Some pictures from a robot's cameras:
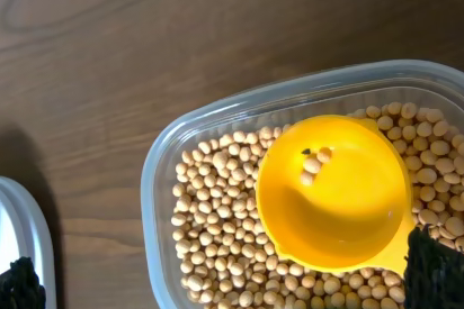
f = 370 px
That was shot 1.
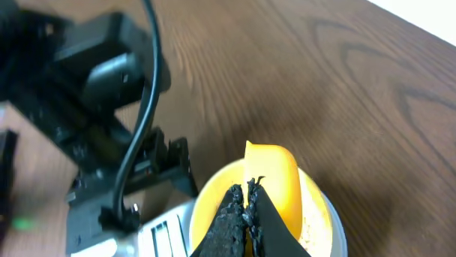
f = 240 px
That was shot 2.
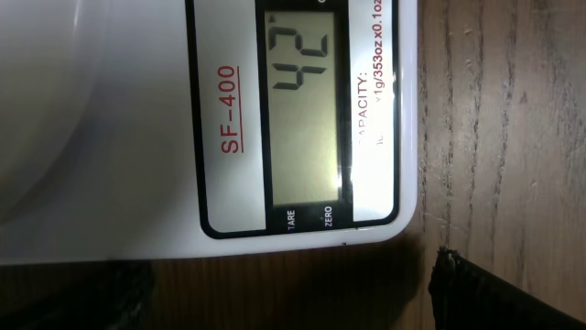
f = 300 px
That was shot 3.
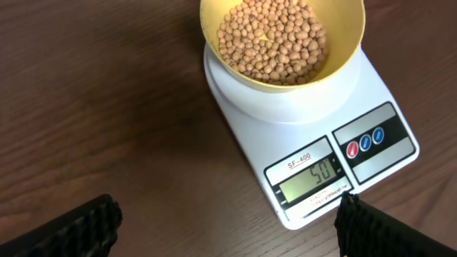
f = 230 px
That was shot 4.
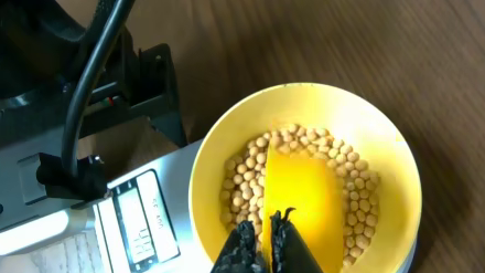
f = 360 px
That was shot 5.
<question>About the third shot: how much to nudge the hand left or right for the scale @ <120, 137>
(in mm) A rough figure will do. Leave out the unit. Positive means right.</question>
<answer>-46</answer>
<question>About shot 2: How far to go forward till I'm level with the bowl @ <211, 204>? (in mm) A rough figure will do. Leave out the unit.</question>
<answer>108</answer>
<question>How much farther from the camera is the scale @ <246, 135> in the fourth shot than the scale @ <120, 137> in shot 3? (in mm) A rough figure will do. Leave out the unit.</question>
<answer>132</answer>
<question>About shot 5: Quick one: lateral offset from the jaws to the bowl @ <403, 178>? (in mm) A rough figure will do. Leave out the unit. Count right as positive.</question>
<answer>77</answer>
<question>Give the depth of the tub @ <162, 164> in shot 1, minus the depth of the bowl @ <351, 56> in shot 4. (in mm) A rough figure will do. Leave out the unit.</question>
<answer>31</answer>
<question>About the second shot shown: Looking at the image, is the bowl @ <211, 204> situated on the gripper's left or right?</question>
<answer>left</answer>
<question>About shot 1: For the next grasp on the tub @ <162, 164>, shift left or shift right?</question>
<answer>left</answer>
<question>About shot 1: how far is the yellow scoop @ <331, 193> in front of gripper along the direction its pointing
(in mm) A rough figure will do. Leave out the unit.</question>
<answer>80</answer>
